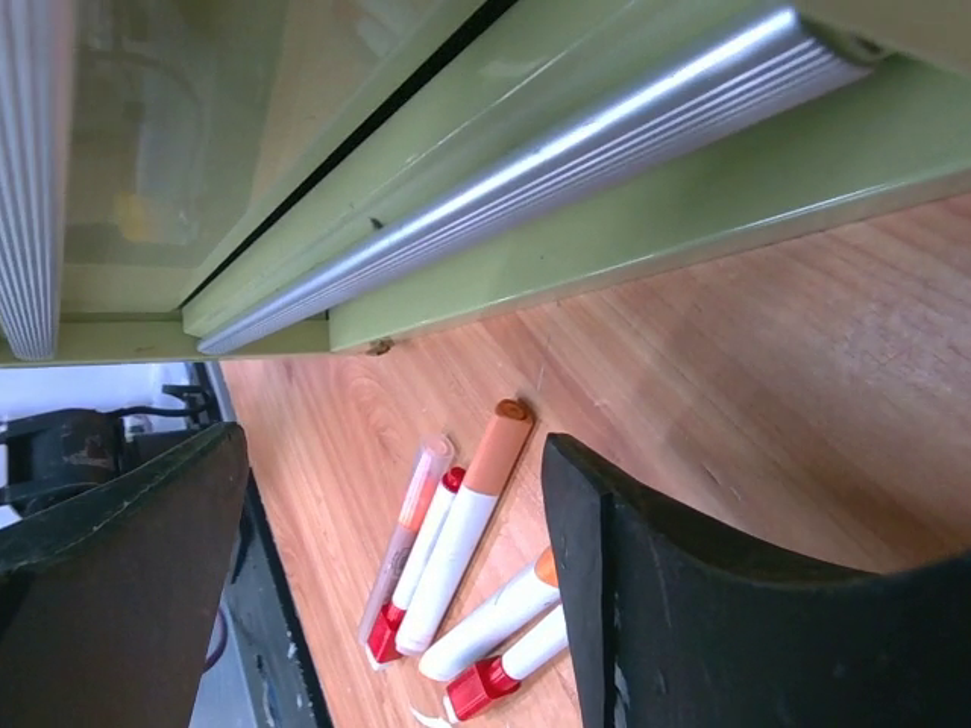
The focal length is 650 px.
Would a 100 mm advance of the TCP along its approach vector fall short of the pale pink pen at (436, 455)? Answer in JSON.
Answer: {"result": false}
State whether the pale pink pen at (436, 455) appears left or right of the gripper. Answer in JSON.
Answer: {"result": "right"}
